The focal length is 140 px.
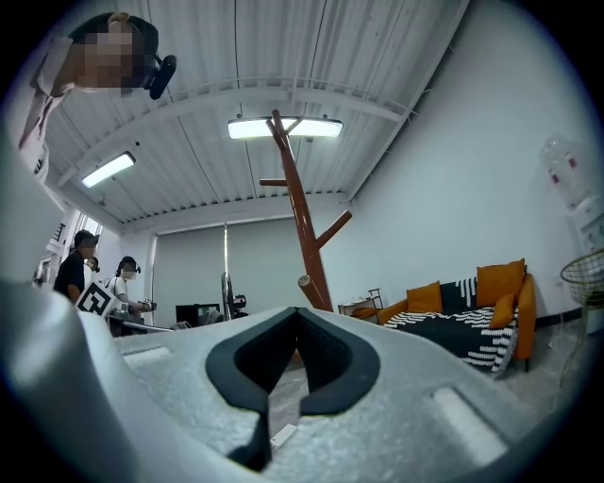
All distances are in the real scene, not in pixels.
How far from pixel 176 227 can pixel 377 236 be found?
3.93 m

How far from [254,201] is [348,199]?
198.5 cm

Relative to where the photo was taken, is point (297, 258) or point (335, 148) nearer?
point (335, 148)

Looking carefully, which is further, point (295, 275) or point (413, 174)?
point (295, 275)

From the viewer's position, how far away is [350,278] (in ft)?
7.85

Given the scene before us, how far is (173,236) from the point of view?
2.46 metres

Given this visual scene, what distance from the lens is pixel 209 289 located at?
2.25 meters

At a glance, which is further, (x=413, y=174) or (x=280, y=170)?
(x=280, y=170)

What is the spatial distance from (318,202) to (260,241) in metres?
1.45

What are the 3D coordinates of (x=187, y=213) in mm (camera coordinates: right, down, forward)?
(-2303, -522, 2421)

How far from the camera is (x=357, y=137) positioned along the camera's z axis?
1762mm

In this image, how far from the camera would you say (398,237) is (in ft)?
6.36

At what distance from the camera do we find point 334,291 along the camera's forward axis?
229.1 cm

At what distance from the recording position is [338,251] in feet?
8.43

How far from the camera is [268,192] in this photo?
8.677ft

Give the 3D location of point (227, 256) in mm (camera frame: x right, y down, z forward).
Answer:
(-1383, 317, 2516)

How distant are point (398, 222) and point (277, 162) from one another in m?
2.06

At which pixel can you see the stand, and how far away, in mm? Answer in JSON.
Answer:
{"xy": [300, 227], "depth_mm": 272}
